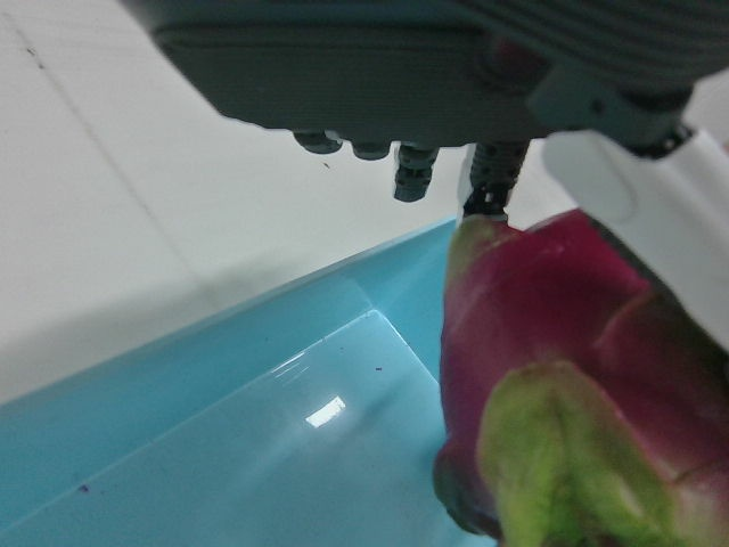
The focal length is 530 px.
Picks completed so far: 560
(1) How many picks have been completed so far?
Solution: 560 picks
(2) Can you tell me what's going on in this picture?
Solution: A dark gripper is at a pinkish-red dragon fruit with green scales, over a light blue tray on a white surface.
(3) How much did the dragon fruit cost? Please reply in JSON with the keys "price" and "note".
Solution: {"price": null, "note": "The photo doesn't show what it cost, so I can't tell."}
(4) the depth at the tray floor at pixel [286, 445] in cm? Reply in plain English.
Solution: Roughly 29.1 centimetres from the viewpoint.
